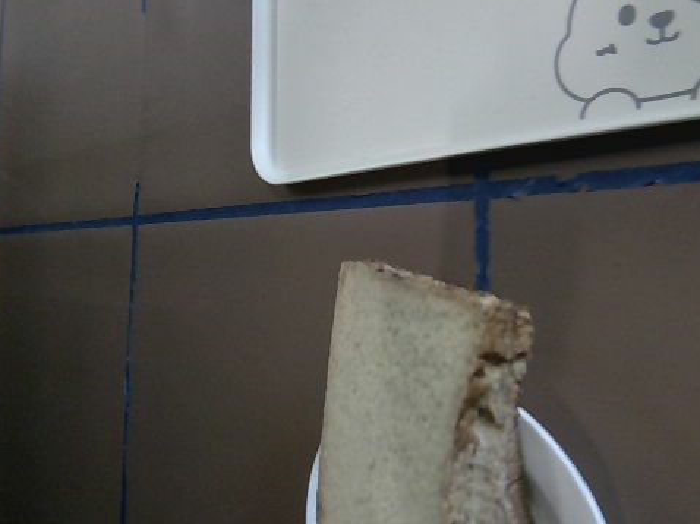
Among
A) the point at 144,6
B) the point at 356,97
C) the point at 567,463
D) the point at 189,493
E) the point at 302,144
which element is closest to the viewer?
the point at 567,463

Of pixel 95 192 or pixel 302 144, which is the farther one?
pixel 95 192

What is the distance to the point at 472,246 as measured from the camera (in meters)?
0.389

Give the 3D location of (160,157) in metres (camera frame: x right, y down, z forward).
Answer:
(-0.177, -0.099, 0.642)

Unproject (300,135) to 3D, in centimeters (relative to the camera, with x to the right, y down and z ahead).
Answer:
(-3.6, -9.3, 49.7)

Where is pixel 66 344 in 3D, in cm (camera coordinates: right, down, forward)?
(-31.0, 9.0, 76.8)

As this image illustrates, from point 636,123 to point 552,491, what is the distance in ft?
0.586

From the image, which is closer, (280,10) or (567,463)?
(567,463)

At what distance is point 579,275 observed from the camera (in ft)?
1.119

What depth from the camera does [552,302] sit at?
35.1 cm

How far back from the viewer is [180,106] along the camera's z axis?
24.44 inches

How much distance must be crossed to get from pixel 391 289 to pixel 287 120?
1.125ft

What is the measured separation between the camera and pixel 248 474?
0.530m

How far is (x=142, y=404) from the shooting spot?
645 mm

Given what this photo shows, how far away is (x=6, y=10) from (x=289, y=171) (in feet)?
2.280

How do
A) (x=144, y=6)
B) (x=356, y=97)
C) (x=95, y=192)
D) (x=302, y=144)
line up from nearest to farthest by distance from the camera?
(x=356, y=97) < (x=302, y=144) < (x=144, y=6) < (x=95, y=192)

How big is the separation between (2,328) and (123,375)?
327 mm

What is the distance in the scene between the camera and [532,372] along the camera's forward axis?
0.359 m

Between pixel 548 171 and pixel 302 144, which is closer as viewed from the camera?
pixel 548 171

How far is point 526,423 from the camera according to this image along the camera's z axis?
1.069 ft

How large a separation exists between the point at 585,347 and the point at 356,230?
0.577 ft

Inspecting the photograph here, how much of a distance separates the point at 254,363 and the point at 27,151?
529mm

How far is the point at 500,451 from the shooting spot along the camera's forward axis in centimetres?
15.0
